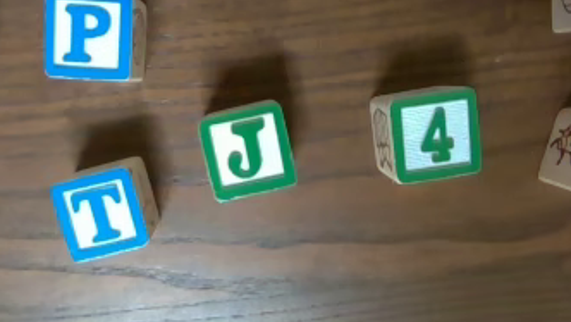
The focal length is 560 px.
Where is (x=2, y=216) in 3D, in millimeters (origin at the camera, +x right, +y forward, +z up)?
(-119, 222, -23)

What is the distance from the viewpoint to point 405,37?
0.23 metres

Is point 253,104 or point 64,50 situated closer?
point 64,50

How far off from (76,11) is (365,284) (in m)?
0.16

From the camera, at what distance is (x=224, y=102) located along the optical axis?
8.79 inches

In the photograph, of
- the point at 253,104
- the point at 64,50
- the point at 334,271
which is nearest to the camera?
the point at 64,50

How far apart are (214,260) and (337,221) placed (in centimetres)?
5.4

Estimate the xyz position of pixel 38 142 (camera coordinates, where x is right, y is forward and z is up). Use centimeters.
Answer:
(-10.1, 22.0, 0.8)

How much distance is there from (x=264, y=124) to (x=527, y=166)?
11.3 centimetres

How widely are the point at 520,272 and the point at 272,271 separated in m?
0.10

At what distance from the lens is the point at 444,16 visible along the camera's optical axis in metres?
0.23

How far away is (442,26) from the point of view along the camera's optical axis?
226 mm

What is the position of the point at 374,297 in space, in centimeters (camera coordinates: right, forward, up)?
(3.7, 24.0, -5.8)

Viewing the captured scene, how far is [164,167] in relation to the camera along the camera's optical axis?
8.86 inches

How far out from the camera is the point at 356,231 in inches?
9.25

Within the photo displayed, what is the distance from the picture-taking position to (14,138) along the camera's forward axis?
21.8cm

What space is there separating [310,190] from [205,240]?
0.158 ft

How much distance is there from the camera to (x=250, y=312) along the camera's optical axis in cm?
23.6

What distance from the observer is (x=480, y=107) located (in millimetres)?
232

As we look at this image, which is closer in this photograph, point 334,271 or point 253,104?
point 253,104

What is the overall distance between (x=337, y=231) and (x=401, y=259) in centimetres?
2.9

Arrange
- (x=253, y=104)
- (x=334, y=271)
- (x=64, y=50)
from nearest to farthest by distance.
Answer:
(x=64, y=50), (x=253, y=104), (x=334, y=271)
